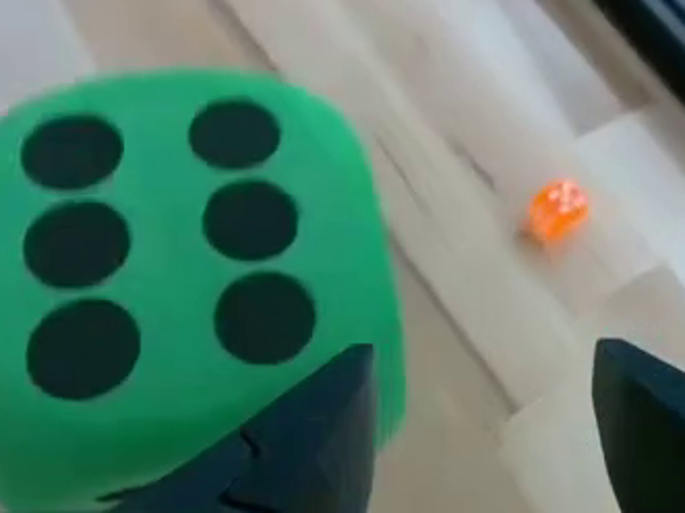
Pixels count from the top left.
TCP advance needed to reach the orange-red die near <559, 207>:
11.4 cm
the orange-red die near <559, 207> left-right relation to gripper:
right
